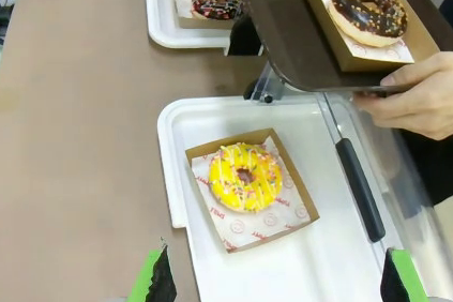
The distance between the camera and the yellow donut at [245, 182] comes out to 47.9 centimetres.
A grasp on the yellow donut at [245, 182] requires a jaw opening of about 9.3 centimetres.
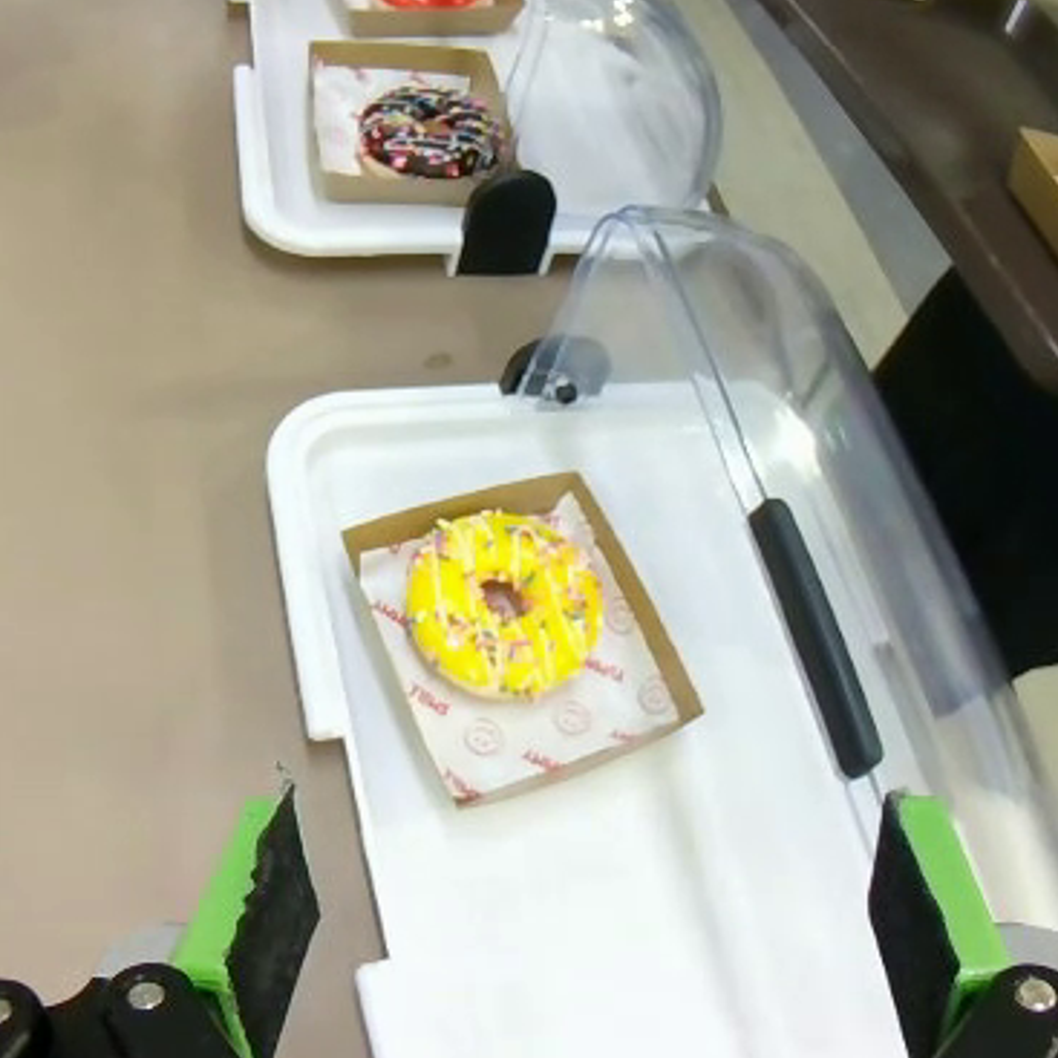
The distance between the camera and the yellow donut at [482, 563] comes out to 48.7 centimetres.
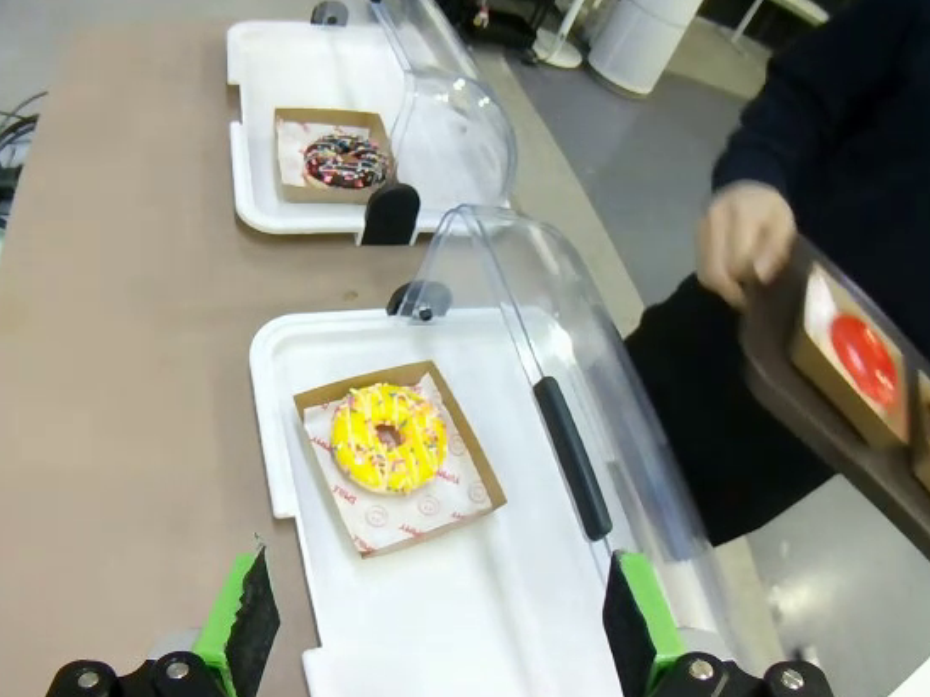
The distance between the camera and the boxed chocolate donut at [333, 153] comes out to 62.8 centimetres.
